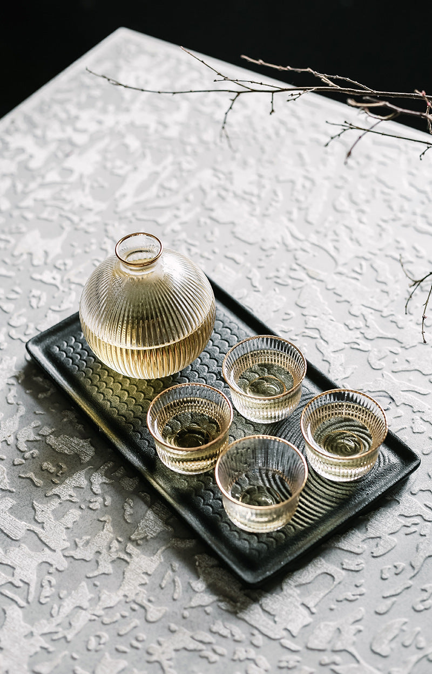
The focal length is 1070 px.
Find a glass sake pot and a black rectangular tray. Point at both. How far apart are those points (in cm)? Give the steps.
Glass sake pot: pixel (147, 309), depth ≈ 75.8 cm
Black rectangular tray: pixel (202, 490), depth ≈ 73.8 cm
Difference in the image plane ≈ 13.2 cm
Depth difference = 75.8 − 73.8 = 2.0 cm
Total distance = √(difference in the image plane² + depth difference²) = √(13.2² + 2.0²) = 13.4 cm
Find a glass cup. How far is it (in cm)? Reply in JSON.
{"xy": [261, 482], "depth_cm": 73.1}
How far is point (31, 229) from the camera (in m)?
0.97
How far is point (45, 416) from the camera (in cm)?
81.3
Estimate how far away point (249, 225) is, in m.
0.97
